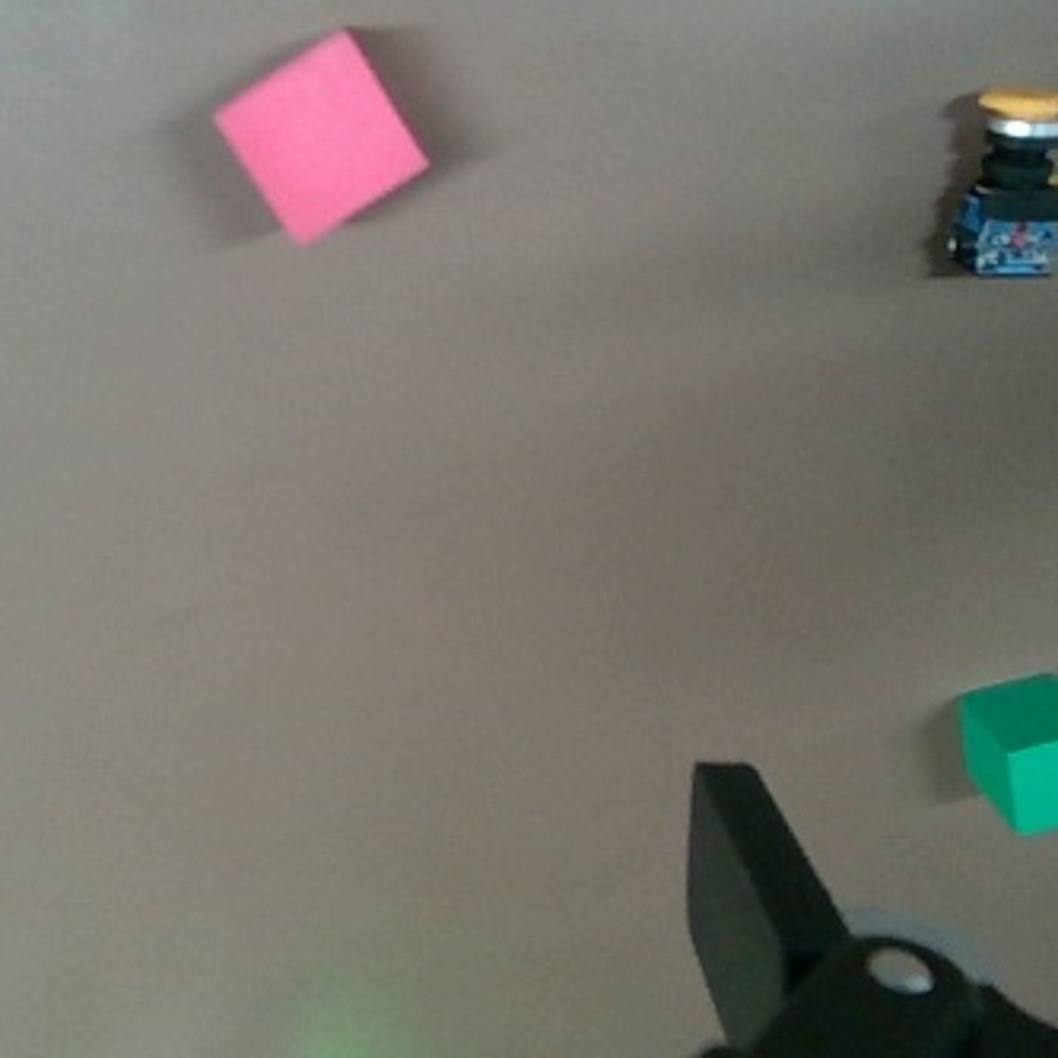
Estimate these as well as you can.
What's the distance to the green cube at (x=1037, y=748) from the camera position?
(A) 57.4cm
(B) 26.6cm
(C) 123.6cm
(A) 57.4cm
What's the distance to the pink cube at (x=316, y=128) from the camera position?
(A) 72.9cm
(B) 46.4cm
(B) 46.4cm
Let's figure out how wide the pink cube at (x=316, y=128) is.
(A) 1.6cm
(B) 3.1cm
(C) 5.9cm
(C) 5.9cm
